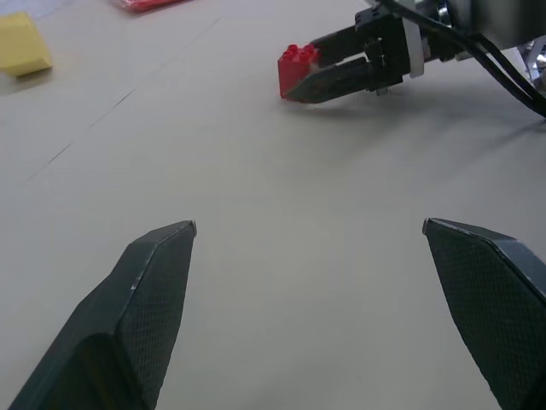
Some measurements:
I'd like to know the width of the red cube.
2.5 centimeters
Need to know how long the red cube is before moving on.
3.8 centimeters
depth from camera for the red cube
26.4 centimeters
